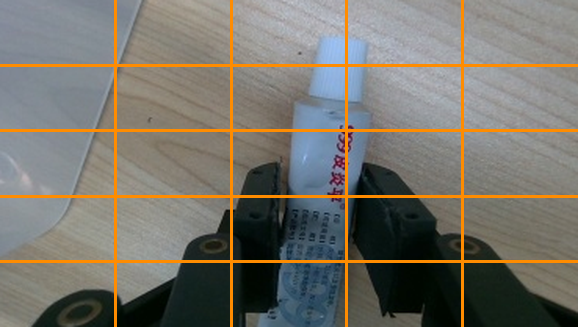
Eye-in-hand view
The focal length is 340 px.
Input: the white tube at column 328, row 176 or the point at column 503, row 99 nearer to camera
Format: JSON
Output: {"result": "white tube at column 328, row 176"}
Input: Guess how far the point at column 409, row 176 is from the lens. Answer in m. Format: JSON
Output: {"result_m": 0.111}
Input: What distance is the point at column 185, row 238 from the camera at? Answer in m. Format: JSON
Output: {"result_m": 0.121}
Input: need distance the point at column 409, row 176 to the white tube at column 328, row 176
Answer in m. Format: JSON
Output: {"result_m": 0.042}
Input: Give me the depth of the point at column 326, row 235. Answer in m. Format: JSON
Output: {"result_m": 0.084}
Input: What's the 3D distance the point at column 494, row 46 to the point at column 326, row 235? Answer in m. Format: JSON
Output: {"result_m": 0.077}
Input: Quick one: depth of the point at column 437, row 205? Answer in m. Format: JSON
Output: {"result_m": 0.112}
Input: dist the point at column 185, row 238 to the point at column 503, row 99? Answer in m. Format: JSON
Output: {"result_m": 0.114}
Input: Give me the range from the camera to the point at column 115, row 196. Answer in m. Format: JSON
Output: {"result_m": 0.120}
